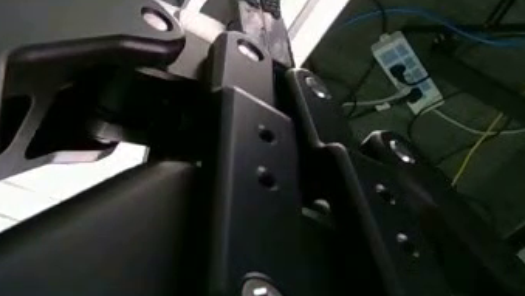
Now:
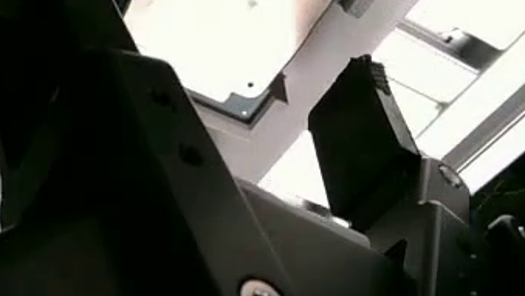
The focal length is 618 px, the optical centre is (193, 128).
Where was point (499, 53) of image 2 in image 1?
out of view
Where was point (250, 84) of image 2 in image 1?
out of view
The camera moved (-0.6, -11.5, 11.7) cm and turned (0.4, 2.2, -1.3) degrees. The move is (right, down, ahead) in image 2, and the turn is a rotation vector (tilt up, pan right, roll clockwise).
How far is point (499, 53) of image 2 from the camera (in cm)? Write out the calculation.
Same point in image 1: out of view, so can't triangulate
Depth by eye ≈ 17.9 cm
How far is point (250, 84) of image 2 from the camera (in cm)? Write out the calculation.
Same point in image 1: out of view, so can't triangulate
Depth by eye ≈ 16.0 cm
